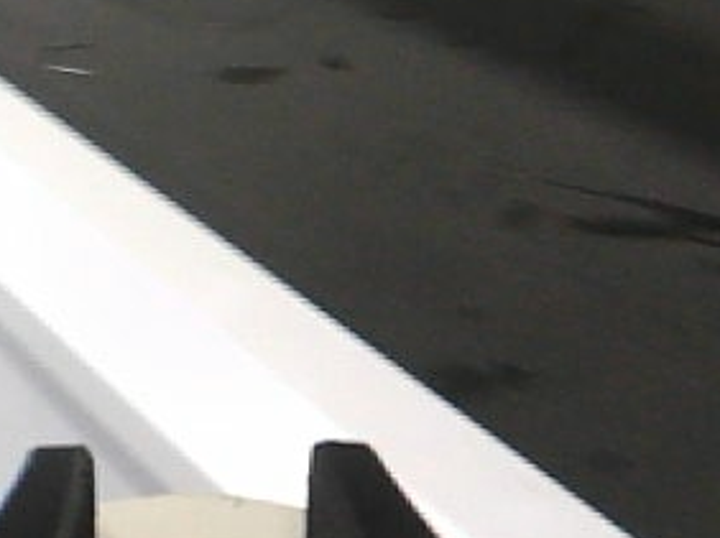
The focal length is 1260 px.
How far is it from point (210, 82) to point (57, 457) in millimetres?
398

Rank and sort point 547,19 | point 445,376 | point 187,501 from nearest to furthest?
point 187,501 → point 445,376 → point 547,19

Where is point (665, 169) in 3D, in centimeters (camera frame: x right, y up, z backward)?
(10.6, 3.6, -46.5)

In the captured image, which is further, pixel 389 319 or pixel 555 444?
pixel 389 319

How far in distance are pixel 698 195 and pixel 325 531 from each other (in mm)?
367

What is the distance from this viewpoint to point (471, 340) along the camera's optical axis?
378mm

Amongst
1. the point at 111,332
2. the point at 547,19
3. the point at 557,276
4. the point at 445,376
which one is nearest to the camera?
the point at 111,332

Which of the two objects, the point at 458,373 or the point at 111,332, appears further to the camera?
the point at 458,373

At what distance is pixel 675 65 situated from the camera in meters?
0.535

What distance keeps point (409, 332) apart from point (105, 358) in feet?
0.308

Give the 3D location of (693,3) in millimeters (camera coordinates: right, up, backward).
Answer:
(147, 119, -587)

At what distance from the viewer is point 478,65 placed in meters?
0.526

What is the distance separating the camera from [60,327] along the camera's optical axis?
1.124ft

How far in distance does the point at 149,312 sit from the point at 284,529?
0.227 metres

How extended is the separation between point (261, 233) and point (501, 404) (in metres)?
0.105

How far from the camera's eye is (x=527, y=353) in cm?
37.4

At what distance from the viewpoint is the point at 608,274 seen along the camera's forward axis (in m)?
0.410

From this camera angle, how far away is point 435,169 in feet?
1.495

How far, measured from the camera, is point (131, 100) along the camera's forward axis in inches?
19.17

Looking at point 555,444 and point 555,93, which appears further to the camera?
point 555,93

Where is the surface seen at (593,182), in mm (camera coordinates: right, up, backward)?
(80, 31, -456)

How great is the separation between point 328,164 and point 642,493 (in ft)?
0.573

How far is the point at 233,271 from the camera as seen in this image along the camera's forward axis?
14.24 inches
